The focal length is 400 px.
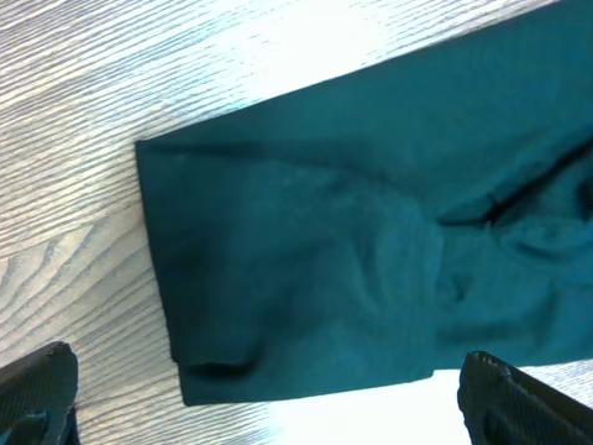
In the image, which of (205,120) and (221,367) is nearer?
(205,120)

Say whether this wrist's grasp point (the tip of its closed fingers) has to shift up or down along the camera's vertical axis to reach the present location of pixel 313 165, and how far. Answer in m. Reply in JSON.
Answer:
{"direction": "up", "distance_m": 0.073}

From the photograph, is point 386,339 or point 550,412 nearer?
point 550,412

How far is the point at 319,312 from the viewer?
0.293 metres

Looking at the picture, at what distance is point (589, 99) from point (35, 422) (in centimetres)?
35.7

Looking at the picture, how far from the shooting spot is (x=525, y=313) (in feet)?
1.029

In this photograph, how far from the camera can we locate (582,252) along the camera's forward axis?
0.308 m

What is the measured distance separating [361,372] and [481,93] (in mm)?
217

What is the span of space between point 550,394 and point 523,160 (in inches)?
10.21

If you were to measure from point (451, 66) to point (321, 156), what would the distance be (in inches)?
4.15

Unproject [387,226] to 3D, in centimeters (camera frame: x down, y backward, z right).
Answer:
(0.3, -28.9, 6.4)

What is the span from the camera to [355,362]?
0.303 meters

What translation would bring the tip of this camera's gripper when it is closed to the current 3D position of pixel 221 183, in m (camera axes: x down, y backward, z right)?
(-0.060, -0.175, -0.044)

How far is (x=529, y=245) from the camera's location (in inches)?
11.91

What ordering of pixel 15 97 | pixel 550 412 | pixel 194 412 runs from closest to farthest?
pixel 550 412 < pixel 15 97 < pixel 194 412

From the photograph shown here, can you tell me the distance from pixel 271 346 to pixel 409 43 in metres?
0.230

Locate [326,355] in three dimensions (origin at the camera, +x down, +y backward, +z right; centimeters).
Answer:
(9.9, -29.9, 2.2)

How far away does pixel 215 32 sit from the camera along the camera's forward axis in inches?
10.01

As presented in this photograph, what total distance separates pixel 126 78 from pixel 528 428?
0.268 metres

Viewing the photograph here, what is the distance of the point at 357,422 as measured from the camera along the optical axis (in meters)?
0.315

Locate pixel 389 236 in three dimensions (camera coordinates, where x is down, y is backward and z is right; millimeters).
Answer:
(10, -290, 66)

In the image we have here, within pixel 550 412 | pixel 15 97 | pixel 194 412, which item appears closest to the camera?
pixel 550 412

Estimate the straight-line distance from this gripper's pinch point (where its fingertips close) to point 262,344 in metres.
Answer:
0.206

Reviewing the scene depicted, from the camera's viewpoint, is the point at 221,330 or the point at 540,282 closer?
the point at 221,330

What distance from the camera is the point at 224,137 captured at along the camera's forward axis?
265 millimetres

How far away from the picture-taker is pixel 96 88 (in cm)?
25.1

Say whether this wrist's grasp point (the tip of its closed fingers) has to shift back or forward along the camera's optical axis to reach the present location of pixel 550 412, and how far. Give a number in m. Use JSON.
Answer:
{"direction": "back", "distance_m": 0.026}
